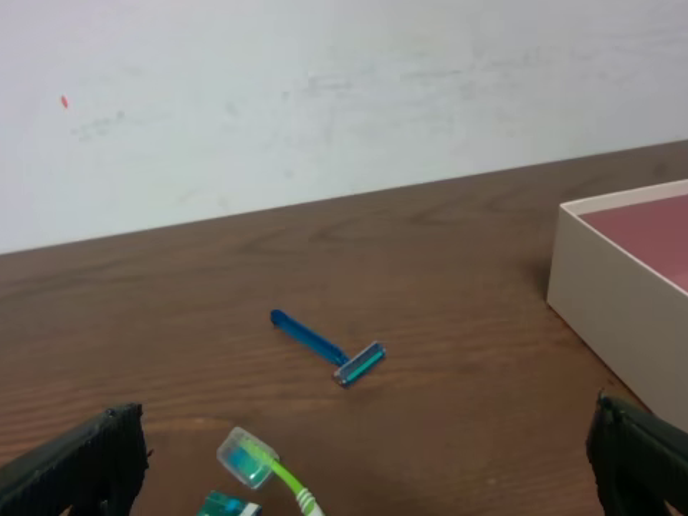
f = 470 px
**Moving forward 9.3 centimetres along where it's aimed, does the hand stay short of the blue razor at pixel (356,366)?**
yes

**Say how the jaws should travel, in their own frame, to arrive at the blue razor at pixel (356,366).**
left 0.1 centimetres, down 14.5 centimetres, forward 19.7 centimetres

